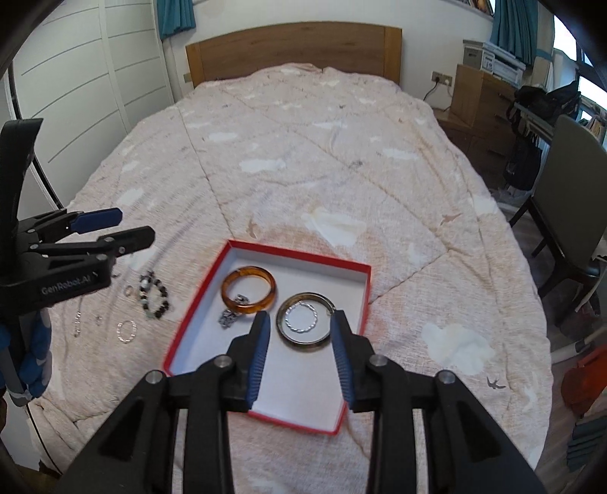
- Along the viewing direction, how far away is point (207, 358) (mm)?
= 254
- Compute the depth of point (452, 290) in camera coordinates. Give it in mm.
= 280
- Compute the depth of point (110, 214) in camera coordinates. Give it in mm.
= 168
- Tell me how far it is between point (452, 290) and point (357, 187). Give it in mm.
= 267
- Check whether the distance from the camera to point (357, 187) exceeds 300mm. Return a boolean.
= True
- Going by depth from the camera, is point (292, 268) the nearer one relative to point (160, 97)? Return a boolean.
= True
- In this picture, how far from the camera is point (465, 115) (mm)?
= 1050
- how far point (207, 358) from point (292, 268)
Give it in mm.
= 168
